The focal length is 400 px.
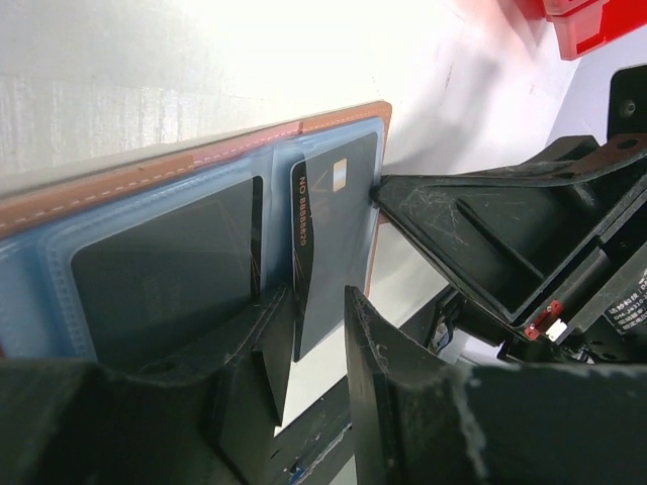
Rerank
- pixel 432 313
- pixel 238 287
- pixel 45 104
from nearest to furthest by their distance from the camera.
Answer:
1. pixel 45 104
2. pixel 238 287
3. pixel 432 313

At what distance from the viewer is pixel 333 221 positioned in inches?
6.11

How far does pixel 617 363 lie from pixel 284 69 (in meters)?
0.220

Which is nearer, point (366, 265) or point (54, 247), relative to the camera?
point (54, 247)

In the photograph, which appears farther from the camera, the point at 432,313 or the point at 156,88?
the point at 432,313

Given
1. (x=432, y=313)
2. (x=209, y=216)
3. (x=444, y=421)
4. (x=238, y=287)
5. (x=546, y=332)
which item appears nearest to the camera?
(x=444, y=421)

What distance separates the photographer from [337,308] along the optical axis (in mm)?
188

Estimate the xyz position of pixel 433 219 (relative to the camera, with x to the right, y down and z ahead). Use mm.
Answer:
(46, -12, 171)

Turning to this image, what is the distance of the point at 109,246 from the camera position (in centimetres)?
8.3

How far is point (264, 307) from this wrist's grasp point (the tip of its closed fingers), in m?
0.039

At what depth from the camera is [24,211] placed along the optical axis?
0.072 meters

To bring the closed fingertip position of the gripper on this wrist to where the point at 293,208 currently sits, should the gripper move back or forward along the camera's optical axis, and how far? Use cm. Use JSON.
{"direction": "back", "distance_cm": 2.1}

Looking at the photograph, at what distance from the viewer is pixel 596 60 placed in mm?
590

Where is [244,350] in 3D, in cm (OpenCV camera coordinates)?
(-1.8, 2.2, 8.3)

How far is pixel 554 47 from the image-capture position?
0.393 metres

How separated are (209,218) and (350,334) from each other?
1.91 inches

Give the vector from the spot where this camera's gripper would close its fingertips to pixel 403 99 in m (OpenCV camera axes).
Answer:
(0.039, -0.082, 0.028)

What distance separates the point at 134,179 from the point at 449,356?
1.992 feet

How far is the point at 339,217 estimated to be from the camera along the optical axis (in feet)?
0.518

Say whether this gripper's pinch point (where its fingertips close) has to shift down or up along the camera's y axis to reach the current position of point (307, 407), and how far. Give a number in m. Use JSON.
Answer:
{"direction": "down", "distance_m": 0.079}

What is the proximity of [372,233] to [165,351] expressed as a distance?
0.112 meters

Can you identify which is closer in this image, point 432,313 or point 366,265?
point 366,265

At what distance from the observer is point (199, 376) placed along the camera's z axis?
0.204ft

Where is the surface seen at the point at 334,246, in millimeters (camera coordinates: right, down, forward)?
(3, 0, 163)

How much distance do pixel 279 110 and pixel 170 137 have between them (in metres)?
0.037

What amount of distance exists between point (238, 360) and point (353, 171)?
9.8cm

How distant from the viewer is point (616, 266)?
0.167 meters
